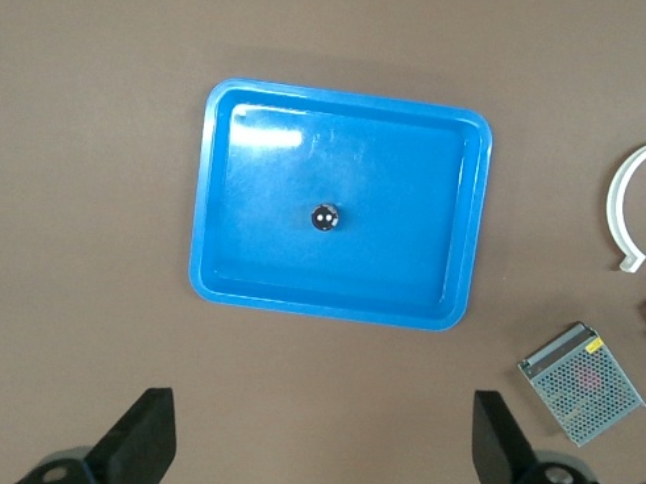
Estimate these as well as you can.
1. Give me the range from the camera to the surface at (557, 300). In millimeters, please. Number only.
630
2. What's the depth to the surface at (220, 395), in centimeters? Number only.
66.5
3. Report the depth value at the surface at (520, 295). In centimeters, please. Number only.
63.1
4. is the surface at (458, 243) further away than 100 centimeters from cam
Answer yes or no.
No.
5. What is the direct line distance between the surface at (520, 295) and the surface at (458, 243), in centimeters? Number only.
10.9
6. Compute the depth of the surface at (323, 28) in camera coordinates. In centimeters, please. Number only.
59.9
